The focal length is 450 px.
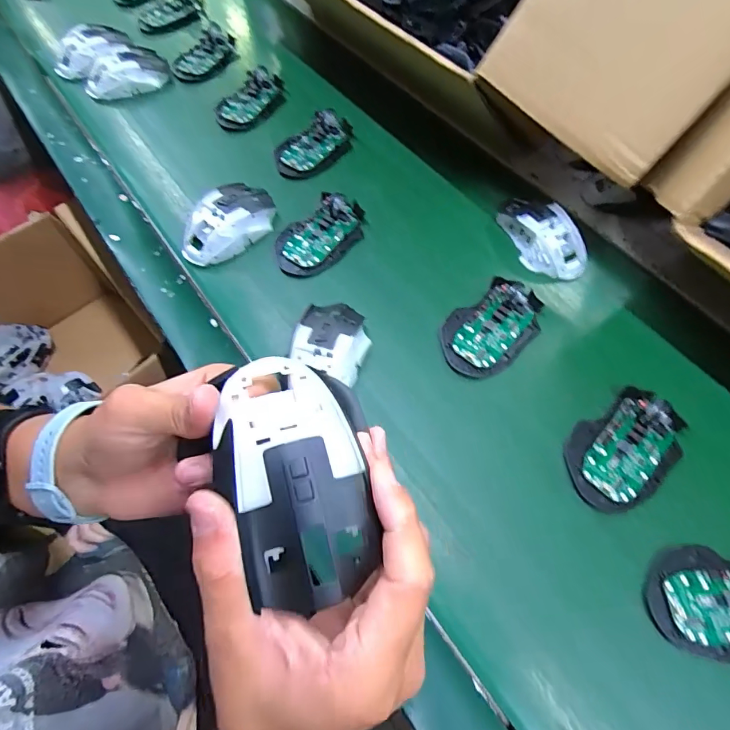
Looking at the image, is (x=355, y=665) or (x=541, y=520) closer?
(x=355, y=665)

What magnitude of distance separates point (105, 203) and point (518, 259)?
0.49 m

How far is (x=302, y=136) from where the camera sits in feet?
1.87

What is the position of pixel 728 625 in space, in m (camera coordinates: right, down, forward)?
(0.260, 0.186, 0.320)

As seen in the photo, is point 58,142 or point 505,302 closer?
point 505,302

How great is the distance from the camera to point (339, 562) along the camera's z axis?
7.07 inches

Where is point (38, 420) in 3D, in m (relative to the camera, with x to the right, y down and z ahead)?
(-0.210, 0.036, 0.287)

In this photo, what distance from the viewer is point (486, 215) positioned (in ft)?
1.69

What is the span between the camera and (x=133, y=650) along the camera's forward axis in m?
0.31

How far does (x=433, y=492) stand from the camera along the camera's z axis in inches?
16.19

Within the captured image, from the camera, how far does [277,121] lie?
605 millimetres

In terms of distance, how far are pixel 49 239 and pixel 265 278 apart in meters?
0.53

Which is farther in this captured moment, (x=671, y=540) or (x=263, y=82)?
(x=263, y=82)

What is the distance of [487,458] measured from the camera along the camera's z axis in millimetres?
416

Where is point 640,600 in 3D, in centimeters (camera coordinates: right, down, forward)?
(20.8, 17.8, 33.7)

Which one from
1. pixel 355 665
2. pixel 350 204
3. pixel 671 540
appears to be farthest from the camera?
pixel 350 204

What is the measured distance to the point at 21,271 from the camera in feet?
2.54

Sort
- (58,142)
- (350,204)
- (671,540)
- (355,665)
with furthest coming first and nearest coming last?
(58,142) → (350,204) → (671,540) → (355,665)

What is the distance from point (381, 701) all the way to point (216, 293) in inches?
16.01

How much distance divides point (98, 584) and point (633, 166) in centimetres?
56.3

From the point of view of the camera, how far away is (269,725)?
17.1cm

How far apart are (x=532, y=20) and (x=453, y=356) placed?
291 millimetres
